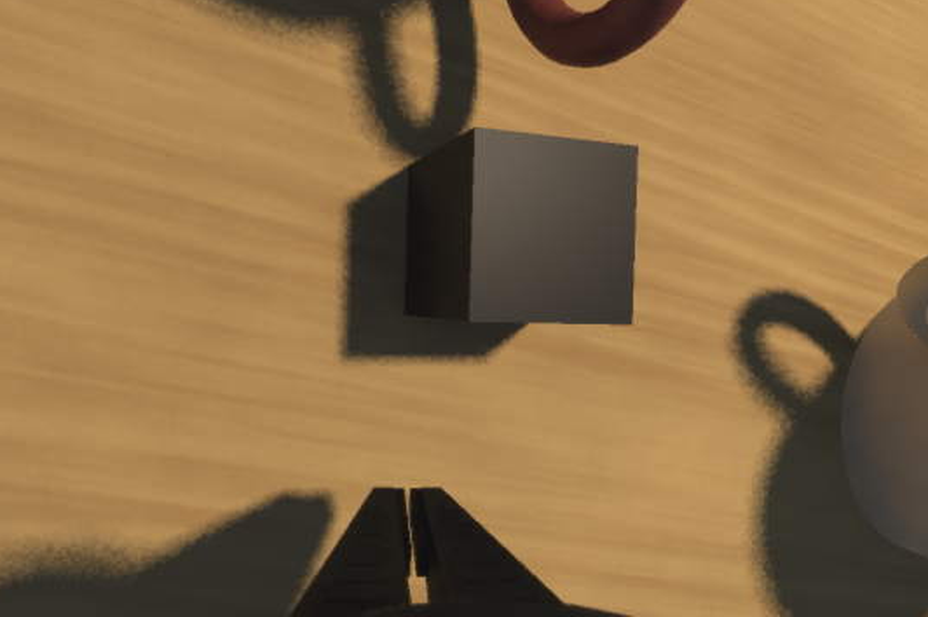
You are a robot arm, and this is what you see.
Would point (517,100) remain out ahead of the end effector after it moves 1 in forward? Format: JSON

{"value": true}

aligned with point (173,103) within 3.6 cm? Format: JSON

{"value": false}

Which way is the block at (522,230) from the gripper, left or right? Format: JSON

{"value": "right"}

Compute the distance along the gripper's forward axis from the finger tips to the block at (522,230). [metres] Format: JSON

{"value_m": 0.016}

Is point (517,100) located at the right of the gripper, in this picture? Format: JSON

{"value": true}

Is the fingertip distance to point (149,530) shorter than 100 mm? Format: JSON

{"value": true}

